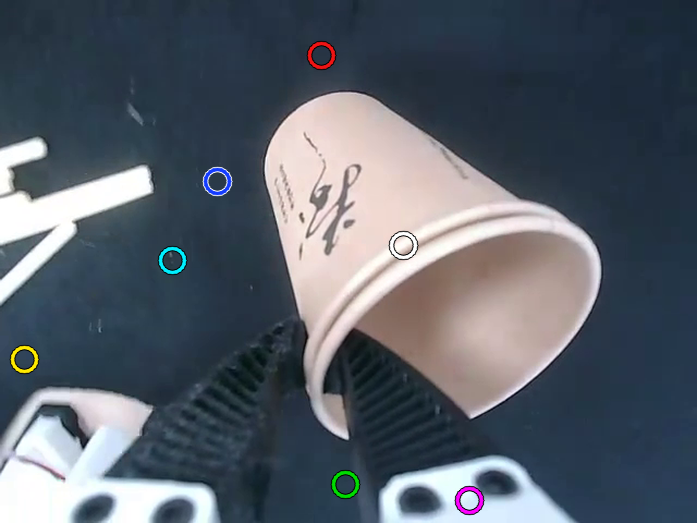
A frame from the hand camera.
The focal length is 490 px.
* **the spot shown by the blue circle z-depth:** 8 inches
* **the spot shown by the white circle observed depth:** 4 inches
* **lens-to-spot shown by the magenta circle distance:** 3 inches
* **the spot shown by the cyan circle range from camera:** 9 inches
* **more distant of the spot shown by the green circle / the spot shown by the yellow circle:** the spot shown by the green circle
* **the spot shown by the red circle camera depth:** 8 inches
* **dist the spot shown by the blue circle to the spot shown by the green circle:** 7 inches
